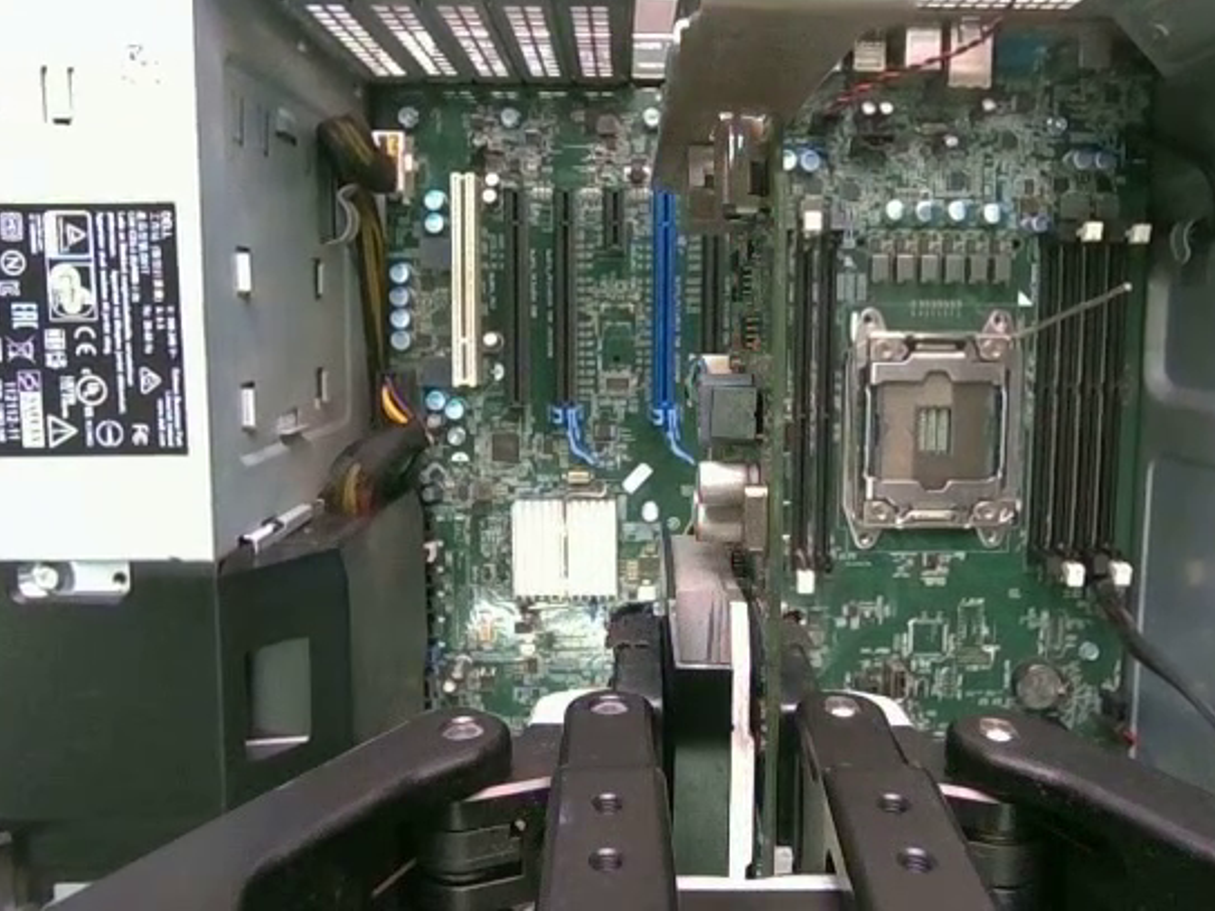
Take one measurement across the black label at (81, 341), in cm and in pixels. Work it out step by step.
True size ≈ 6.4 cm
Edge pixels: (74, 204), (87, 455)
Size in pixels = √((87 − 74)² + (455 − 204)²) = 251 px
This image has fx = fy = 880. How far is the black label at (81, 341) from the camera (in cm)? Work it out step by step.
Depth = focal length × true size ÷ size in pixels = 880 × 6.4 ÷ 251 = 22.4 cm
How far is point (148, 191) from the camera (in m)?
0.221
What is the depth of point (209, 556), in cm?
22.9
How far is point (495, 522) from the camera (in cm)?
37.6
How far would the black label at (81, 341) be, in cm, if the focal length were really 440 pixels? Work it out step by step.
Depth = focal length × true size ÷ size in pixels = 440 × 6.4 ÷ 251 = 11.2 cm
